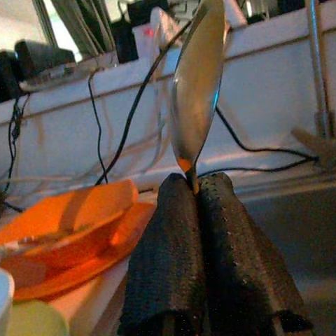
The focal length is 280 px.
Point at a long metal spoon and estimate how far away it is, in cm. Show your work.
Pixel: (197, 84)
Edge pixels: (171, 89), (218, 97)
Apparent span = sqrt((218 - 171)^2 + (97 - 89)^2) = 48 px
Physical span: about 1.8 cm
Distance from the camera = focal length * physical span / apparent span = 280 * 1.8 / 48 = 10.5 cm
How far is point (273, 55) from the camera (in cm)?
43.0
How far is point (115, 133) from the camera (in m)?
0.52
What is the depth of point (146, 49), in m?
0.52
